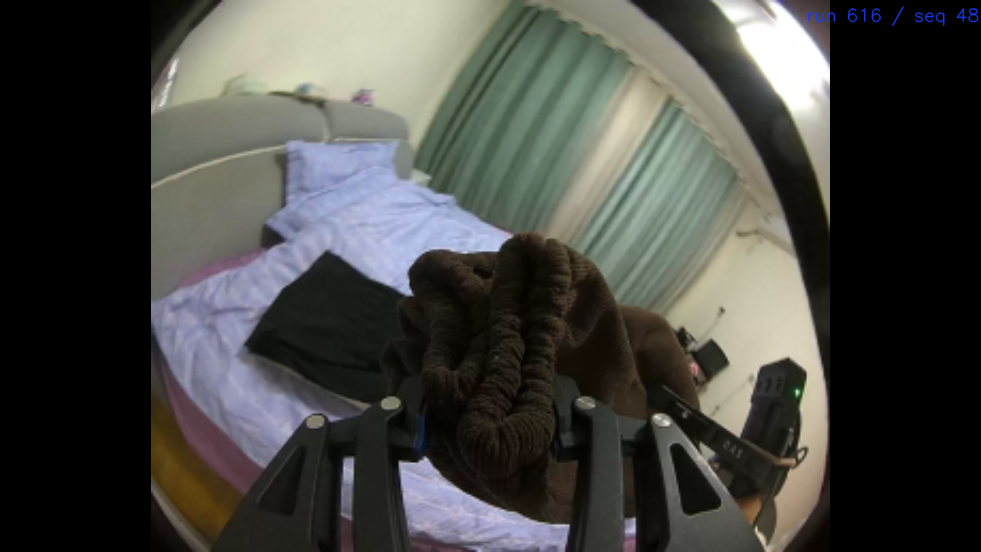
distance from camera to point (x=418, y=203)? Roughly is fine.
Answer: 111 cm
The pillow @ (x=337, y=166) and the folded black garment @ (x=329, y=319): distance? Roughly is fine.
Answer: 68 cm
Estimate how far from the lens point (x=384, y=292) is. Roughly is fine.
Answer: 56 cm
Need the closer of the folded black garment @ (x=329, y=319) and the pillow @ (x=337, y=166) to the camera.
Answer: the folded black garment
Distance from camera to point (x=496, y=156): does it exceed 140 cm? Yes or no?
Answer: yes
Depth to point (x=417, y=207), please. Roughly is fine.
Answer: 108 cm
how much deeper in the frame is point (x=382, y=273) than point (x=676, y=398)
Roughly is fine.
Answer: 55 cm
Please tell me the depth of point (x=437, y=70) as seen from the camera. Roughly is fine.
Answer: 164 cm
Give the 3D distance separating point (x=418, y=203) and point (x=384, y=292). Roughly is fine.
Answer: 68 cm
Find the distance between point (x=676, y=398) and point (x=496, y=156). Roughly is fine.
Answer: 243 cm
